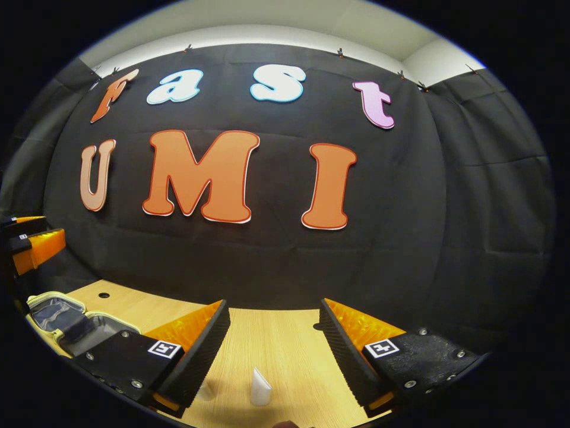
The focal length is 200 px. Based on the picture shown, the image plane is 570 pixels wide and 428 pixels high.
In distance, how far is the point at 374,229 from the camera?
24.25 inches

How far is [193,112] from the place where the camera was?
19.06 inches

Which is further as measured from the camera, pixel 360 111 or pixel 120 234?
pixel 360 111

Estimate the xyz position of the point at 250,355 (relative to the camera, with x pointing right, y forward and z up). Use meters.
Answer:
(-0.079, 0.356, -0.411)

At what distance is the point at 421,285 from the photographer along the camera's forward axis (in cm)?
63.1

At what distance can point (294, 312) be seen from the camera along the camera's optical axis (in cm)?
60.6

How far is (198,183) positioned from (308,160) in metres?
0.332

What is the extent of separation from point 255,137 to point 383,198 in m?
0.487

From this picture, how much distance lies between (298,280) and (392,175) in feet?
1.777

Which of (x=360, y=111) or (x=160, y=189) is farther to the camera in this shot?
(x=360, y=111)

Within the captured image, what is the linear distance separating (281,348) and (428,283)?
0.696 metres

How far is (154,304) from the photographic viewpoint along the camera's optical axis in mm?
487

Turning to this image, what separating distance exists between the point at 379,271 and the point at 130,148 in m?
1.020

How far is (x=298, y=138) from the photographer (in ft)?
1.783

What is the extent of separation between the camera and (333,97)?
21.56 inches

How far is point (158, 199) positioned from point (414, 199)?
888 millimetres

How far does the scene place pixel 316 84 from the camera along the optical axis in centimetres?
53.4

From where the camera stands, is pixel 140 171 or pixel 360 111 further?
pixel 360 111

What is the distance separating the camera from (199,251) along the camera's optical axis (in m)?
0.530

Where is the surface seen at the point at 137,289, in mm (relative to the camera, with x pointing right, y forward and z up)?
(-560, 515, -328)

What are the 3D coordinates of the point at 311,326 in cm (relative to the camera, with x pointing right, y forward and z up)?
(9.4, 52.2, -41.5)
